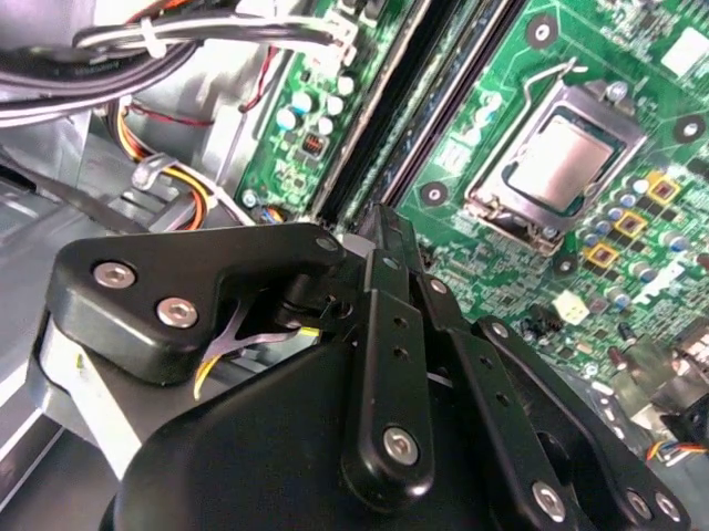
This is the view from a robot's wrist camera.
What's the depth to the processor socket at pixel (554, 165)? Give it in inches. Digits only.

7.2

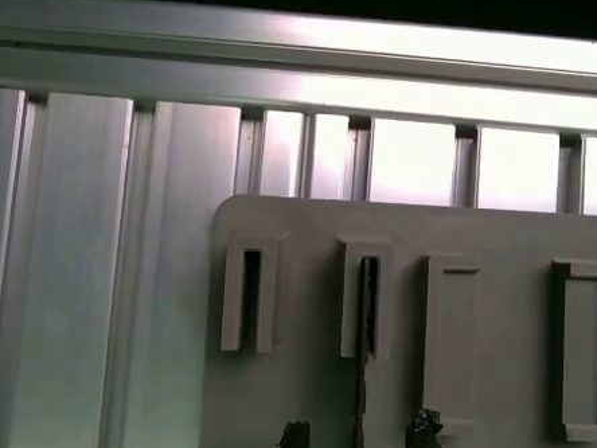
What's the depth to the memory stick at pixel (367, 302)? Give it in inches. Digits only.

6.5

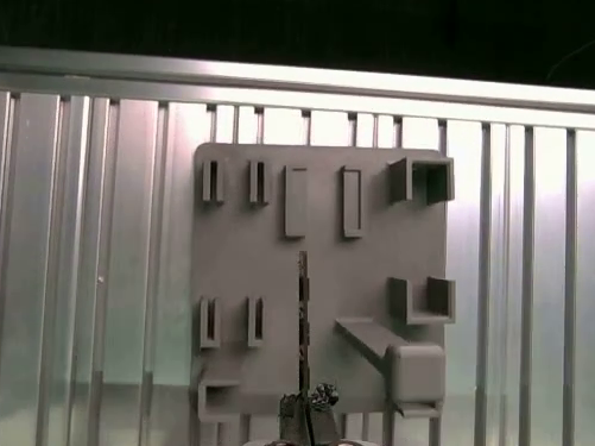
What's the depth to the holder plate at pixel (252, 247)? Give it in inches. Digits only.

14.9

